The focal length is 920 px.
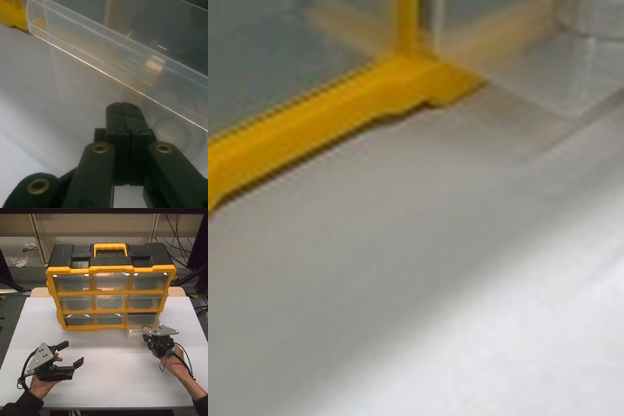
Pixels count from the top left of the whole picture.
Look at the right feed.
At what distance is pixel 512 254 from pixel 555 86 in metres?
0.063

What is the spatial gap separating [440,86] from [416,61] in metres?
0.016

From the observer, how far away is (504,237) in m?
0.315

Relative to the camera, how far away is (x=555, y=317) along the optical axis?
0.935ft

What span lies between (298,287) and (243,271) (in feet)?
0.063

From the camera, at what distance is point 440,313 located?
28.5cm

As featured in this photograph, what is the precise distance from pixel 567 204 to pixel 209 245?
0.410ft

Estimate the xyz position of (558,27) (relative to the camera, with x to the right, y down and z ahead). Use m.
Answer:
(0.050, -0.063, 0.310)

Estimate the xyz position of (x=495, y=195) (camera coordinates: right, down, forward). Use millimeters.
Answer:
(29, -5, 334)

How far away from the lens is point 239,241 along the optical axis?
0.307m

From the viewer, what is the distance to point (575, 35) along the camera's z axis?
306 millimetres

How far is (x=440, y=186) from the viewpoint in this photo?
1.106 feet

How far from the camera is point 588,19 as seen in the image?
300 millimetres

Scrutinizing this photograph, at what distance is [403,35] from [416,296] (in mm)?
118

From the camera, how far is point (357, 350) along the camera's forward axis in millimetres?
272

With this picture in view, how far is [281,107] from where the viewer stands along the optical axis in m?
0.328

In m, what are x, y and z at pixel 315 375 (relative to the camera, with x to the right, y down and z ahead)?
(-0.028, 0.046, 0.264)
